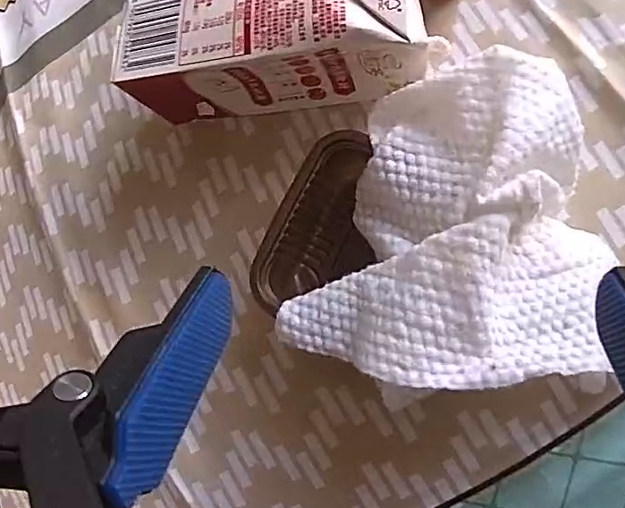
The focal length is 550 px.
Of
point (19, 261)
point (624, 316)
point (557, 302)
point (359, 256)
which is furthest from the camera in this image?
point (19, 261)

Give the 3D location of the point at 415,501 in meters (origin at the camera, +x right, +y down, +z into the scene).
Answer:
(0.034, 0.096, 0.193)

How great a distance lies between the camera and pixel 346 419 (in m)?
0.203

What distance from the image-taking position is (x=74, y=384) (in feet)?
0.282

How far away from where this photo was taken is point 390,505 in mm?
195

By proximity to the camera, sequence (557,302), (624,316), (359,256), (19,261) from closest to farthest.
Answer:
(624,316), (557,302), (359,256), (19,261)

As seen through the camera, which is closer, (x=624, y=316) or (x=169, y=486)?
(x=624, y=316)

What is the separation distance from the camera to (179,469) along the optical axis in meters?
0.219

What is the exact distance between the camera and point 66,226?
0.245 metres

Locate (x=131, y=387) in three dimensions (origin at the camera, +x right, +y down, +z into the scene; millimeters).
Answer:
(-31, 24, 89)

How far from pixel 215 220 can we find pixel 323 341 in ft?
0.254

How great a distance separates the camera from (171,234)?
0.231m

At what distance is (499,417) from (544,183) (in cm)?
8.8

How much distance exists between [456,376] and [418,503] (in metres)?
0.077

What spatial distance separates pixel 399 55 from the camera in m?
0.170

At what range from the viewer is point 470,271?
0.147m

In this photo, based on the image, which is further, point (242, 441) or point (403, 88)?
point (242, 441)

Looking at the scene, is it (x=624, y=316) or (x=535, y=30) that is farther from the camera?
(x=535, y=30)

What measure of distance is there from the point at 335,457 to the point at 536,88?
15.1 cm

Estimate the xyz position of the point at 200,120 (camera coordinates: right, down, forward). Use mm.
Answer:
(-50, -56, 231)

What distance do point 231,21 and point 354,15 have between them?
0.043 meters

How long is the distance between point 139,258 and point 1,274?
0.306 feet

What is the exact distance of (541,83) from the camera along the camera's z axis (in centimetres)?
15.1
